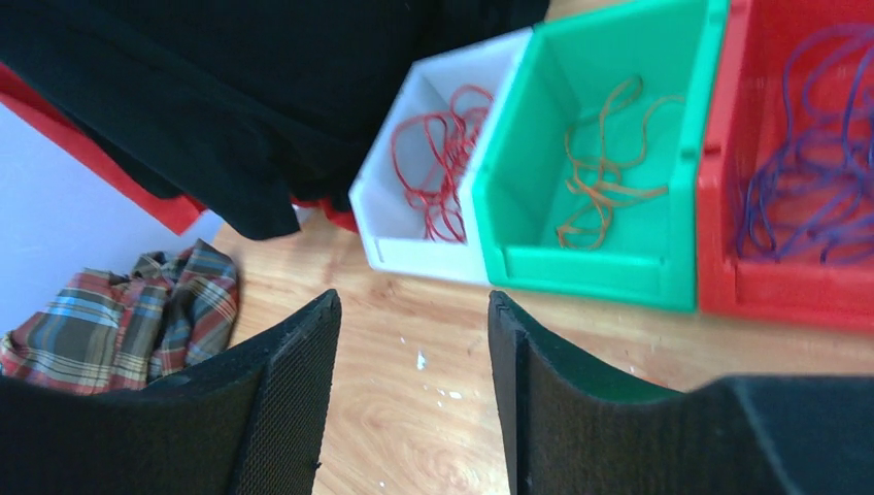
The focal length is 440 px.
State whether the green plastic bin at (647, 38) appears left or right of the gripper.
Answer:
Right.
Project the fingertip-to-white bin at (480, 64) vector onto the approach axis: how long is it, in centimetres?
Answer:
~25.6 cm.
How far away along the pointing direction is the black garment at (229, 93) from the gripper fingertips, in centimetres?
Answer:
~19.3 cm.
